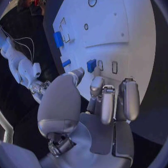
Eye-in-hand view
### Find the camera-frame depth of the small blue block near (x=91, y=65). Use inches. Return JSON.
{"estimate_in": 4.9}

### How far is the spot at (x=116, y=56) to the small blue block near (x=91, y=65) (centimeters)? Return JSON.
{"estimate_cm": 5.6}

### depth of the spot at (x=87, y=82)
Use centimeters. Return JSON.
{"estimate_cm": 21.3}

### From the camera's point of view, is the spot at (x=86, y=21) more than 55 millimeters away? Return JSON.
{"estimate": true}

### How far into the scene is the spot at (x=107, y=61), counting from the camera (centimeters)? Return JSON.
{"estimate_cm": 11.5}

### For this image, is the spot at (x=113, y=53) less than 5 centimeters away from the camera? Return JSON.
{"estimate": false}

